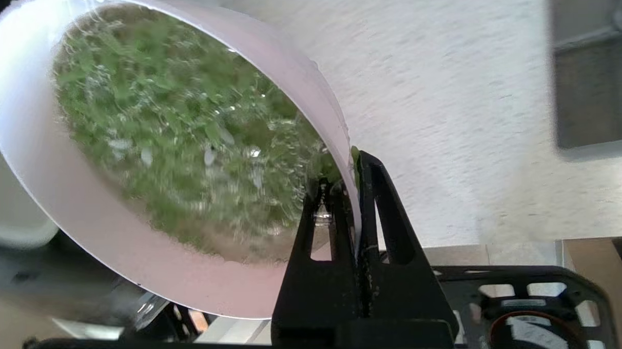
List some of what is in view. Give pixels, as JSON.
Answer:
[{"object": "herbs", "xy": [181, 134]}]

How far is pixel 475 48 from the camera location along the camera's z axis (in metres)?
0.253

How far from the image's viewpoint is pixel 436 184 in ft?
1.092

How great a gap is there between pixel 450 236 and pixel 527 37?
8.20 inches

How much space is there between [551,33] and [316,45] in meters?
0.180

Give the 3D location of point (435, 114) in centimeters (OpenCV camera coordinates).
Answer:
(10.9, -5.3, 29.1)

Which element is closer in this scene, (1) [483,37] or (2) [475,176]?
(1) [483,37]

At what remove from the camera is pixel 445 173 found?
323mm

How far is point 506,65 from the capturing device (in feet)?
0.834

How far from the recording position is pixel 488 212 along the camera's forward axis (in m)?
0.335

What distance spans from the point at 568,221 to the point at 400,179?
165mm

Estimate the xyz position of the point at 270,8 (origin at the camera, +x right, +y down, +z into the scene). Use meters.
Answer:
(-0.034, -0.140, 0.280)

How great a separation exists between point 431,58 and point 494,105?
2.62 inches

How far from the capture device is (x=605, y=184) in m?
0.289

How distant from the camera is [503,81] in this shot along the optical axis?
0.261 metres

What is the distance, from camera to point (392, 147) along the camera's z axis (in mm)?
322

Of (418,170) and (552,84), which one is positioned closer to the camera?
(552,84)
